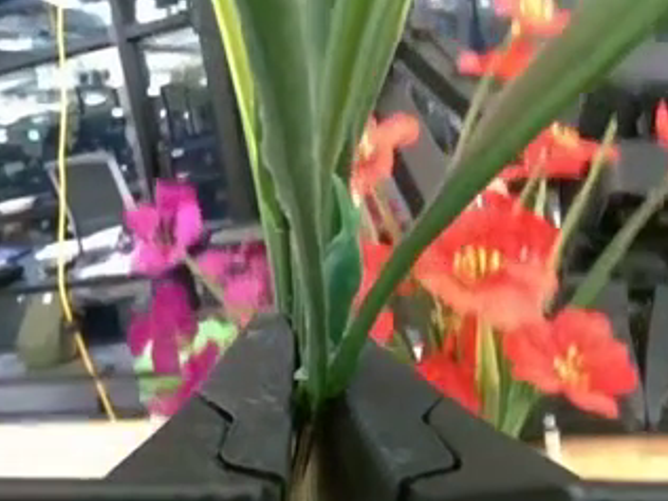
What's the depth of pixel (345, 345) in this frame? Use centimetres. Digits only.
=> 8.8
What's the depth of pixel (559, 337) in this frame? Use centimetres. Digits only.
=> 22.6
What's the depth of pixel (39, 453) in this frame? Use centimetres. Digits only.
=> 39.4
What's the depth of pixel (193, 155) in this frame? Use centimetres. Digits only.
=> 322.1
What's the depth of pixel (87, 242) in this frame? Use centimetres. Digits only.
=> 234.1
What's the depth of pixel (307, 360) in this frame? Use centimetres. Digits only.
=> 8.9
Need depth of pixel (77, 218) from the camera. Use centimetres. Digits only.
=> 255.7
